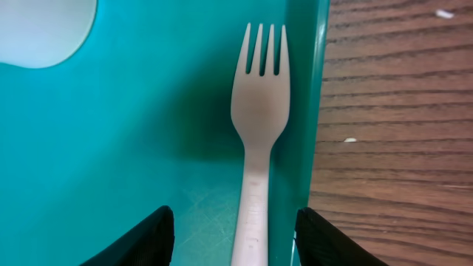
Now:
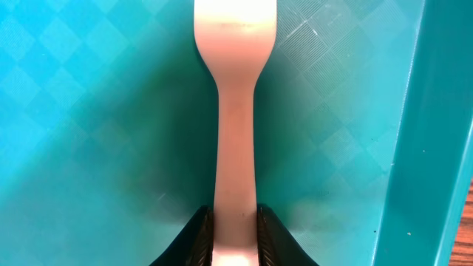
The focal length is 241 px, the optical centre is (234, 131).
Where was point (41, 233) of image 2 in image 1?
[22, 246]
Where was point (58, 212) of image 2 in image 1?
[34, 231]
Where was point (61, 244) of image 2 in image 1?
[36, 255]
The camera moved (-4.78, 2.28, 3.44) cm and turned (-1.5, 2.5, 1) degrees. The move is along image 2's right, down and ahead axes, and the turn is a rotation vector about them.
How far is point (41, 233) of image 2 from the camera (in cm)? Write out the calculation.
Match in image 1: (22, 246)
Lens distortion: small
Without the rotation = (22, 246) rotated by (1.5, -2.5, -1) degrees = (8, 247)
Disparity in x = 8 - 41 = -33 px
Pixels from centre = 8 - 234 = -226 px
Depth = (focal length * move right - pixels from centre * move ahead) / disparity = (241 * (-4.78) - (-226) * 3.44) / (-33) = (-1151.98 - (-777.44)) / (-33) = -374.54 / (-33) = 11.3 cm
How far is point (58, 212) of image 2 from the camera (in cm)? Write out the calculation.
Match in image 1: (34, 231)
Lens distortion: small
Without the rotation = (34, 231) rotated by (1.5, -2.5, -1) degrees = (20, 231)
Disparity in x = 20 - 58 = -38 px
Pixels from centre = 20 - 234 = -214 px
Depth = (focal length * move right - pixels from centre * move ahead) / disparity = (241 * (-4.78) - (-214) * 3.44) / (-38) = (-1151.98 - (-736.16)) / (-38) = -415.82 / (-38) = 10.9 cm
